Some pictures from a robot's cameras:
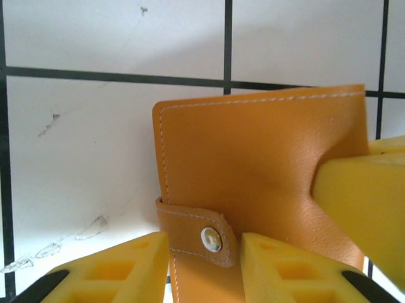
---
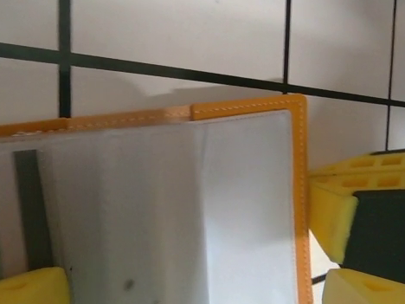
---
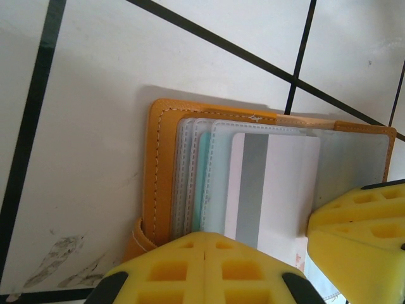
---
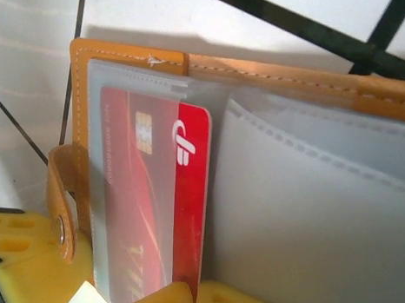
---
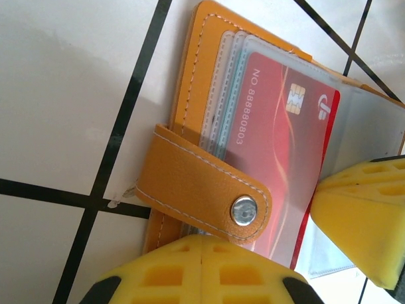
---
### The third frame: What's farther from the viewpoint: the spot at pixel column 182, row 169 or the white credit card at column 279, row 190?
The white credit card at column 279, row 190

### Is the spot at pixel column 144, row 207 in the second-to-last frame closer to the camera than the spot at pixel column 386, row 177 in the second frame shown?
Yes

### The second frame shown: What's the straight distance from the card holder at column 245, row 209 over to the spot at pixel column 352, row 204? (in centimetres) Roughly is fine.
4 cm

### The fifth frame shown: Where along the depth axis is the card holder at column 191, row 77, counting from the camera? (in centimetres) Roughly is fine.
8 cm

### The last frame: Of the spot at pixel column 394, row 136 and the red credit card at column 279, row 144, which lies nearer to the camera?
The red credit card at column 279, row 144

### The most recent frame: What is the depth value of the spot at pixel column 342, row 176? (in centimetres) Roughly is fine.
12 cm

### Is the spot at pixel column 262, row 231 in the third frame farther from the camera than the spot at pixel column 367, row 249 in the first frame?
Yes

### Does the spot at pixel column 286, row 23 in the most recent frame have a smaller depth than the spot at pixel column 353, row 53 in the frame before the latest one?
No

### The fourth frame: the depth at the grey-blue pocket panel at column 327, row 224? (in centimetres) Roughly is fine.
7 cm

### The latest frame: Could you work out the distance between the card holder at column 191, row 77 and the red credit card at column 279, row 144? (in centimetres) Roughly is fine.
4 cm

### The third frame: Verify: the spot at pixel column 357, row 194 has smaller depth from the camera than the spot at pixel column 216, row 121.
No

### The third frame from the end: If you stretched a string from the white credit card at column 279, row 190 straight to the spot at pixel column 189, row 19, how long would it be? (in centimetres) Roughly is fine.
8 cm

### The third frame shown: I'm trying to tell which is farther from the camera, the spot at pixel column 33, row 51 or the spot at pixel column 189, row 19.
The spot at pixel column 189, row 19

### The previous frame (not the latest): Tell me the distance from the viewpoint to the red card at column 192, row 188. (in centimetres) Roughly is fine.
8 cm

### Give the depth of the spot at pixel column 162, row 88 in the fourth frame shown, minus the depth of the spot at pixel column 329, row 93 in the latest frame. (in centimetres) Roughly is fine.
-3 cm

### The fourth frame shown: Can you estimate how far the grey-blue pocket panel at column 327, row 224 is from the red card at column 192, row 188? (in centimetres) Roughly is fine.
3 cm

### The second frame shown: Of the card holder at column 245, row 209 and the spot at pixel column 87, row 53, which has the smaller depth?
The spot at pixel column 87, row 53

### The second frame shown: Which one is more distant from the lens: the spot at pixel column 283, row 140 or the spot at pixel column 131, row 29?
The spot at pixel column 283, row 140

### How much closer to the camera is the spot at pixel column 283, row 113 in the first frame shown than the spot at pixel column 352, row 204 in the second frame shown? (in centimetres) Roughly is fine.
5 cm

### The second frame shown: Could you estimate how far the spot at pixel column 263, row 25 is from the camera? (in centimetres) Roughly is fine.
15 cm

